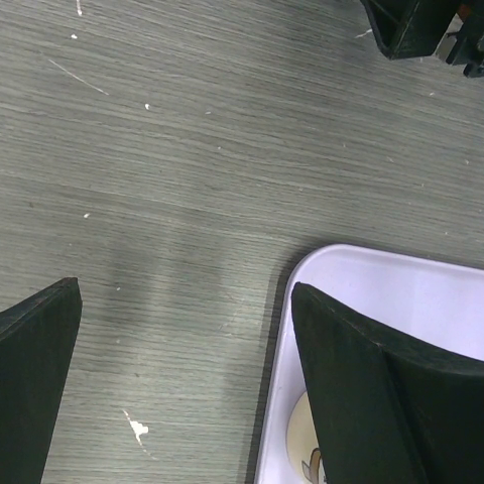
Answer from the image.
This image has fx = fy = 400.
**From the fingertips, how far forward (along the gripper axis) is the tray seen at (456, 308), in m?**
About 0.055 m

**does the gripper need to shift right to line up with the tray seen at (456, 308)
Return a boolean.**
True

